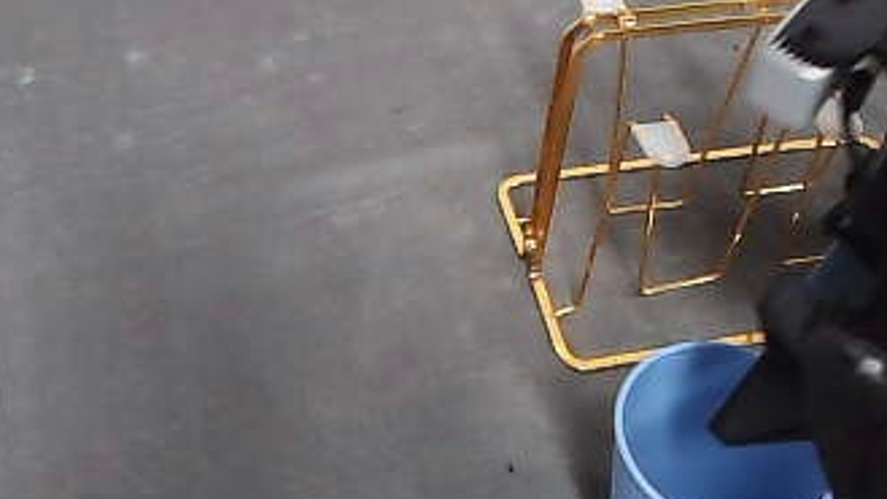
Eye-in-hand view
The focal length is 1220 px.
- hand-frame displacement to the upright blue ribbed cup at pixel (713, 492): Right by 13 cm; down by 26 cm; forward by 32 cm
